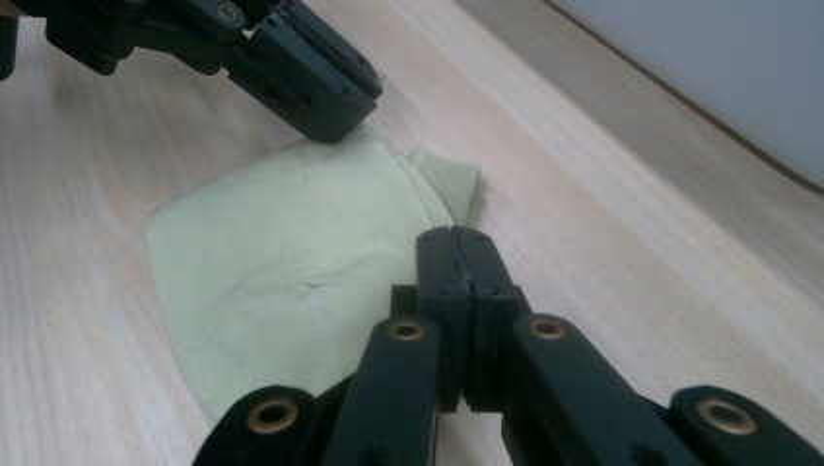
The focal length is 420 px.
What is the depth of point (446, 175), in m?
0.135
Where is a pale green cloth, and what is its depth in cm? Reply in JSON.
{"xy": [282, 247], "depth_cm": 12.5}
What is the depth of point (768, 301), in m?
0.123
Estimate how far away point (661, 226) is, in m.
0.136
